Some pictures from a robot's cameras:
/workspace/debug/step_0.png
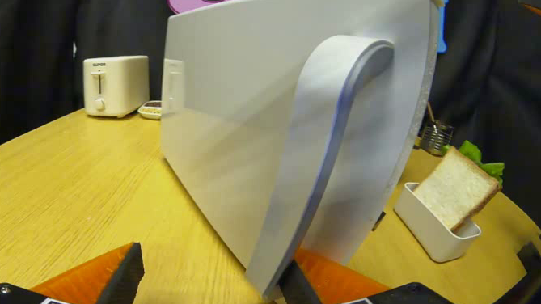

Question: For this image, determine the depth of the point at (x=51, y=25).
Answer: ~43.2 cm

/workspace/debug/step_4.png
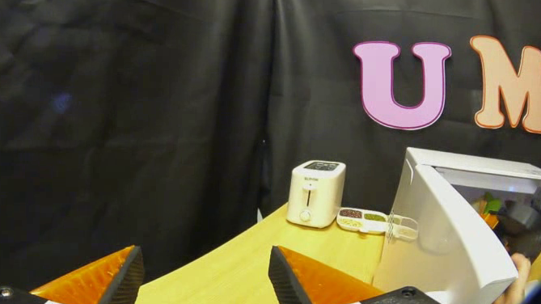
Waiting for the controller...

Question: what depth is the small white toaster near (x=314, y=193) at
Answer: ~55.5 cm

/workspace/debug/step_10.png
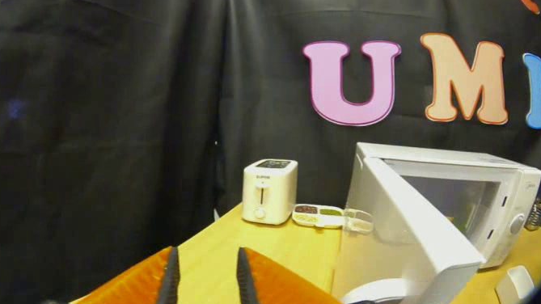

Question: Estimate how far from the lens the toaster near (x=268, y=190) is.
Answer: ~56.6 cm

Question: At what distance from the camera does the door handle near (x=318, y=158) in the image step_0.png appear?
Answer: ~8.8 cm

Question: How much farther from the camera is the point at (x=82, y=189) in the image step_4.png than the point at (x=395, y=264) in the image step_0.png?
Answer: 13.4 cm

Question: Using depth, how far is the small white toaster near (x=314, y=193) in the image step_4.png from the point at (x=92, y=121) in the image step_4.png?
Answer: ~47.1 cm

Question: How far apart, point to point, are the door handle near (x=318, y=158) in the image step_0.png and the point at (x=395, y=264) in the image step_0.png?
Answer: ~21.1 cm

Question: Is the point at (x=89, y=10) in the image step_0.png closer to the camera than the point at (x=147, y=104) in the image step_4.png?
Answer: no

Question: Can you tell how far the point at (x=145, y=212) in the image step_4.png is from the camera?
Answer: ~46.3 cm

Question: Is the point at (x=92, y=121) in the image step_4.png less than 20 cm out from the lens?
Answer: no

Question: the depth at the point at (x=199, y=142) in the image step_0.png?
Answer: ~21.9 cm

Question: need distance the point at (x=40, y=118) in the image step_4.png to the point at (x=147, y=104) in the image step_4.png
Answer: ~21.0 cm

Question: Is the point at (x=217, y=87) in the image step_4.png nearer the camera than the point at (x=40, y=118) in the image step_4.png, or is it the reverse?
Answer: the point at (x=40, y=118) in the image step_4.png

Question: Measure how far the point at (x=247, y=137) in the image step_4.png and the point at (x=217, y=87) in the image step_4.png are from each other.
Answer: ~20.1 cm

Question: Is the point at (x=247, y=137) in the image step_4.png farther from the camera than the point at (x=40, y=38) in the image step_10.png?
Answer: yes

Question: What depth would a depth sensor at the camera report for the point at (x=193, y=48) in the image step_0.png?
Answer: ~21.4 cm

